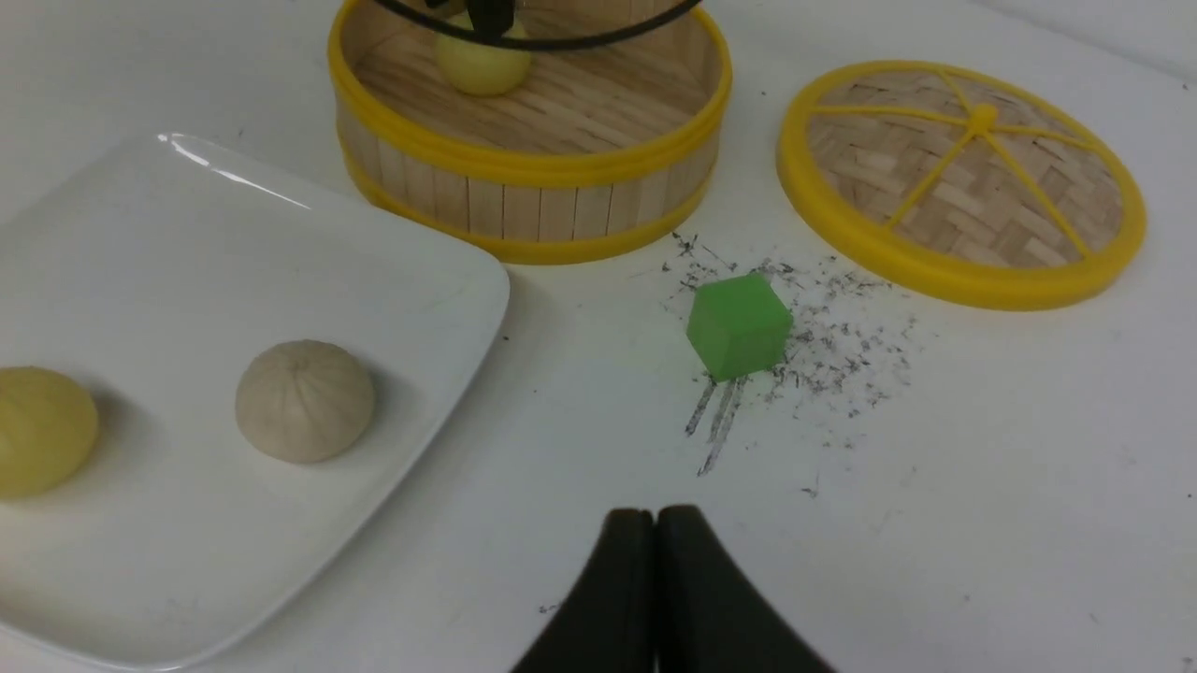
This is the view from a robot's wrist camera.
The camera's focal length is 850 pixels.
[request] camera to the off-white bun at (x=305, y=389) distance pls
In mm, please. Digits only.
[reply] 329
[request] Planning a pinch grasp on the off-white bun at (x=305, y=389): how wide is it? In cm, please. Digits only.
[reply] 5.1
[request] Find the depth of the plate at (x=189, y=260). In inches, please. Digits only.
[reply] 16.5
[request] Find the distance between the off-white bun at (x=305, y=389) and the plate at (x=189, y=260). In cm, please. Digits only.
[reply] 14.1
